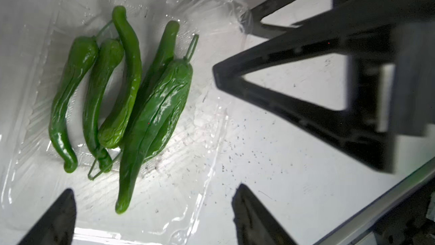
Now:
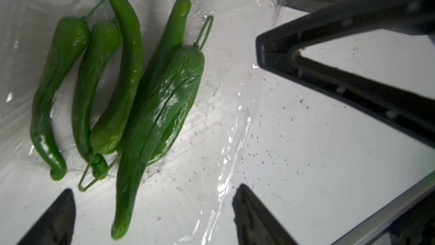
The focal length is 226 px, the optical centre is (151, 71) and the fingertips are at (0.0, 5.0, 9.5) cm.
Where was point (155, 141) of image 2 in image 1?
[151, 137]
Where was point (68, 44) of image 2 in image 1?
[81, 58]
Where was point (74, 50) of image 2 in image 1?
[86, 63]
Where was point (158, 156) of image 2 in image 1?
[155, 152]
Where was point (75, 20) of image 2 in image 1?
[87, 39]
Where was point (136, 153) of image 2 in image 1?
[135, 147]
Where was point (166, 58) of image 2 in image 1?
[160, 69]
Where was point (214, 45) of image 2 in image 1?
[201, 59]
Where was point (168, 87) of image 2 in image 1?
[162, 92]
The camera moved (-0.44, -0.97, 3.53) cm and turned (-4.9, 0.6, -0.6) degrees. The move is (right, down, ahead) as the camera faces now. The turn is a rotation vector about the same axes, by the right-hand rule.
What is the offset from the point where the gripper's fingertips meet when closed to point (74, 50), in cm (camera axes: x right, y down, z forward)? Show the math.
Same point in image 1: (86, 63)
Lens distortion: small
With the camera's turn undone = (86, 63) rotated by (4.9, -0.6, 0.6) degrees = (83, 43)
Parallax in x = 83 - 74 = 9 px, too small to triangulate
Depth ~ 13.0 cm
Right of the camera = (x - centre x) * depth / focal length = (74 - 151) * 13.0 / 226 = -4.4 cm
Down from the camera = (y - centre y) * depth / focal length = (50 - 71) * 13.0 / 226 = -1.2 cm
From the fingertips = (right, down, depth) - fingertips = (-4.4, -1.2, 13.0) - (0.0, 5.0, 9.5) = (-4.4, -6.2, 3.5) cm
Between the fingers? no
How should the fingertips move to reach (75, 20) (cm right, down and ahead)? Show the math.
Same point in image 1: (87, 39)
Lens distortion: small
With the camera's turn undone = (87, 39) rotated by (4.9, -0.6, 0.6) degrees = (84, 18)
Parallax in x = 84 - 75 = 9 px, too small to triangulate
Depth ~ 13.1 cm
Right of the camera ~ -4.4 cm
Down from the camera ~ -2.8 cm
From the fingertips = (right, down, depth) - fingertips = (-4.4, -2.8, 13.1) - (0.0, 5.0, 9.5) = (-4.4, -7.8, 3.6) cm
Between the fingers? no
